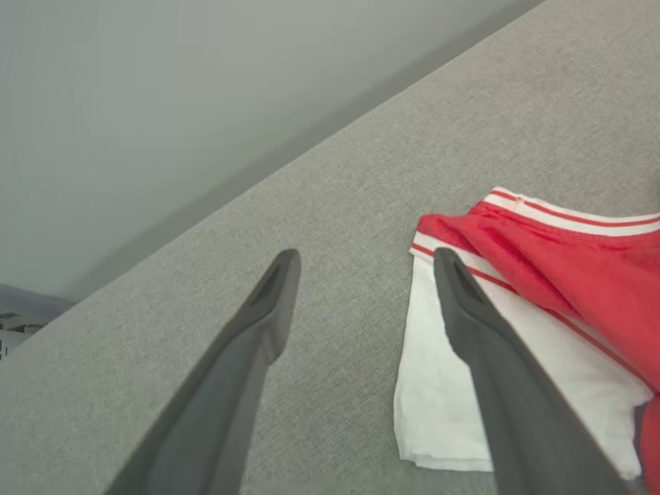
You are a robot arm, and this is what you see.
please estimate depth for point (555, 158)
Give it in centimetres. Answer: The depth is 23.6 cm.
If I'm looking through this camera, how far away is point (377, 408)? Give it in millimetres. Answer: Roughly 199 mm from the viewpoint.
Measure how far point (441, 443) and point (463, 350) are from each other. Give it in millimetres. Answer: My estimate is 138 mm.
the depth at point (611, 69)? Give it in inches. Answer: Roughly 10.2 in from the viewpoint.
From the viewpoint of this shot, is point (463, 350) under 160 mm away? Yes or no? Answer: yes
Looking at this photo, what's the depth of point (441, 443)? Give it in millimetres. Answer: Somewhere near 185 mm.
